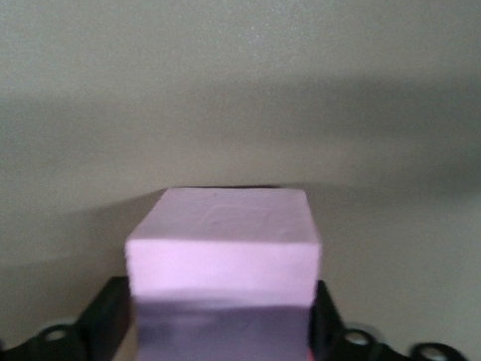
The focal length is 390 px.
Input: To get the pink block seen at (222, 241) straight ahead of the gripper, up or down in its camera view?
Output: Up
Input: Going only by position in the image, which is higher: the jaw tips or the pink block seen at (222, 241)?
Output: The pink block seen at (222, 241)
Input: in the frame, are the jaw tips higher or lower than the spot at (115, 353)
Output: Higher
